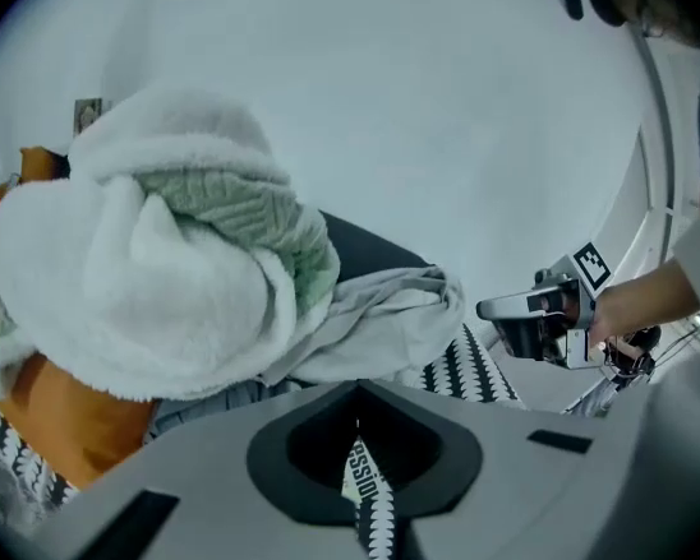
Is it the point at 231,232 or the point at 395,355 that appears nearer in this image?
the point at 231,232

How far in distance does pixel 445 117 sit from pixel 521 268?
25.31 inches

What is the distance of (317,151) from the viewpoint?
411 mm

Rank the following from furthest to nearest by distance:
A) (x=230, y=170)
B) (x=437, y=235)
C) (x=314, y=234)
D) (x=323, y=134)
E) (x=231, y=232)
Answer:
(x=437, y=235)
(x=323, y=134)
(x=314, y=234)
(x=231, y=232)
(x=230, y=170)

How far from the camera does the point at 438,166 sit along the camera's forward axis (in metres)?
0.44

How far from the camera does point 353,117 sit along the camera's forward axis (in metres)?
0.38

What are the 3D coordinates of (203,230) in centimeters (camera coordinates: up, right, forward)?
(5.3, -15.4, 17.2)

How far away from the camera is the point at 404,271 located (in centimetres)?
44.8

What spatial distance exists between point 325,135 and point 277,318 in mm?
424

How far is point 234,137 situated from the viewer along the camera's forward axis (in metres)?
0.16

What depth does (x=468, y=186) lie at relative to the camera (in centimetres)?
47.0

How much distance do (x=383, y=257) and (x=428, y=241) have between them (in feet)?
0.53

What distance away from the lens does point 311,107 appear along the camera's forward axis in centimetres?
35.8

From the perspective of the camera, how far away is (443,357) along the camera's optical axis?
16.96 inches

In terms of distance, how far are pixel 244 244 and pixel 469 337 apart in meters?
0.55

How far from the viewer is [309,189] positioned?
45.5 cm

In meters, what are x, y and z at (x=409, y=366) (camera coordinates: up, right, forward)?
(-0.173, 0.118, 0.355)

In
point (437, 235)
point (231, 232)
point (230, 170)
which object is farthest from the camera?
point (437, 235)

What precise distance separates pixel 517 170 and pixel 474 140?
0.638ft

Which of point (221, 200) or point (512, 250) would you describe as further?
point (512, 250)

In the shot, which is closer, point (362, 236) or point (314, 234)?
point (314, 234)

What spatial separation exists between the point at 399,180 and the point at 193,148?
1.471 ft

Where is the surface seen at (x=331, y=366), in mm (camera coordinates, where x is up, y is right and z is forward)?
(-160, -34, 334)
